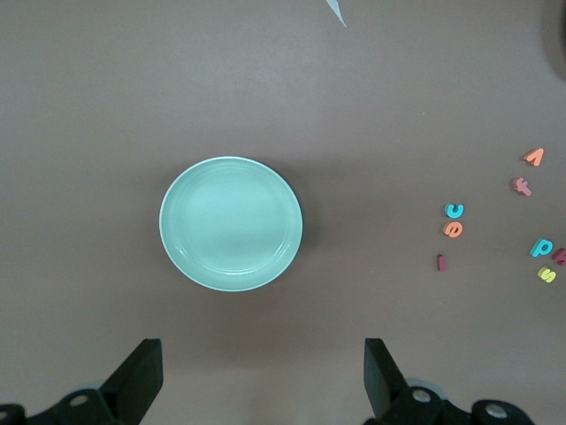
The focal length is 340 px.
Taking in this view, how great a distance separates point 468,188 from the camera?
1.666 feet

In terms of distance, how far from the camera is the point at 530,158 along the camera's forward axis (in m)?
0.494

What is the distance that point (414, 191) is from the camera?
504mm

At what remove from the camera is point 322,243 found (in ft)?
1.702

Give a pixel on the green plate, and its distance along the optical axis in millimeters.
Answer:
(231, 223), 497 millimeters

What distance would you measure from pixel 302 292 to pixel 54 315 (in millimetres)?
389

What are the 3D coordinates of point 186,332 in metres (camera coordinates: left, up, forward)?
(0.160, -0.187, 0.550)

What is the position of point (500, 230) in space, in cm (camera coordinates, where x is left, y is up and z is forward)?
(-33.6, -2.2, 53.0)

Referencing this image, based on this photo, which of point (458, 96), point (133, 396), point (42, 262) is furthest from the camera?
point (42, 262)

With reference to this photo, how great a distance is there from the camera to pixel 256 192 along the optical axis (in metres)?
0.485

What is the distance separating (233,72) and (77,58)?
0.196 meters

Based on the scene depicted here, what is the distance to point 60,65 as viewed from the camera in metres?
0.430

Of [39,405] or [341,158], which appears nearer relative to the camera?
[341,158]

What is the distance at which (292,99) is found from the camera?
1.505 feet

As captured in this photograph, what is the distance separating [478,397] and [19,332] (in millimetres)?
790

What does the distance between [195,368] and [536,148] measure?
0.632 metres

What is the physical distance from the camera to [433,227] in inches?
20.56

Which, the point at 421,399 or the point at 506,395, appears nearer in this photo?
the point at 421,399
